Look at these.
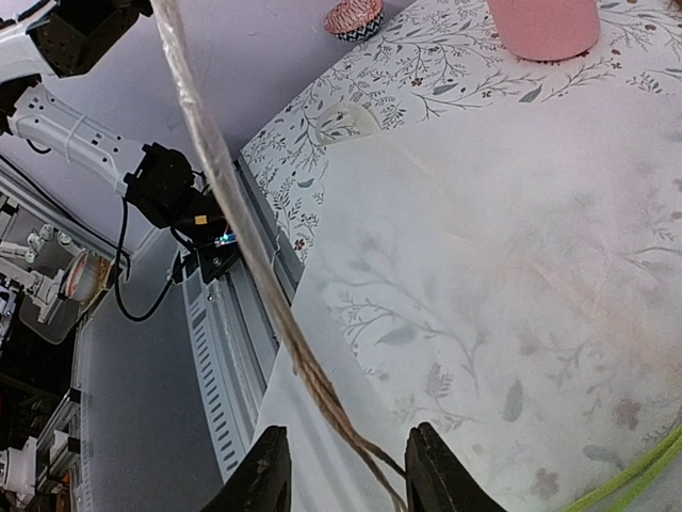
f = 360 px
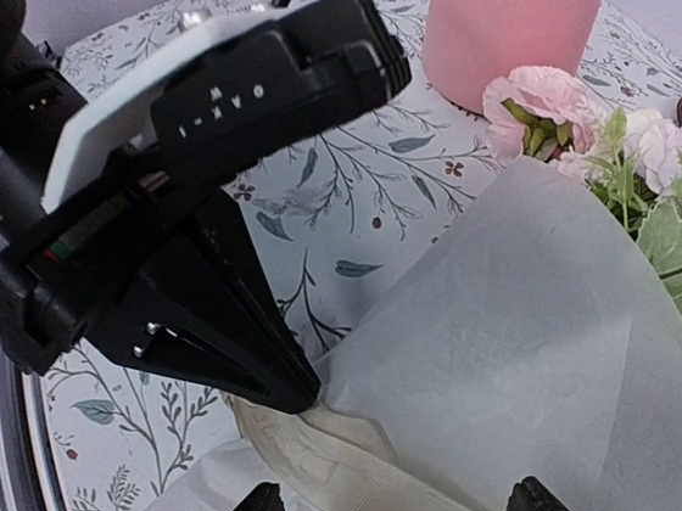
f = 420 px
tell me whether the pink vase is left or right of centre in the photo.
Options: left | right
right
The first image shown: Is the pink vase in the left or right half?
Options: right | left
right
